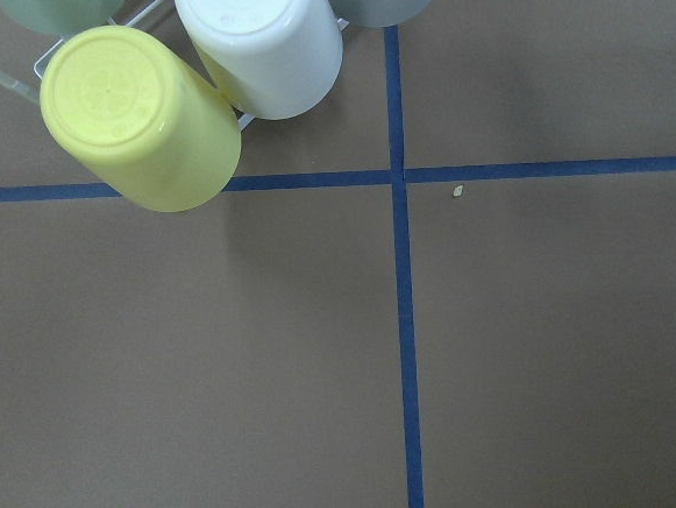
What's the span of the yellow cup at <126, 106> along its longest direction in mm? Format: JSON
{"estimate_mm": 98}
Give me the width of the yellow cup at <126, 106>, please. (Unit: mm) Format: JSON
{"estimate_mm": 58}
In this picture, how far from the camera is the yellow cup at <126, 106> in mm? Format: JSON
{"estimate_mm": 210}
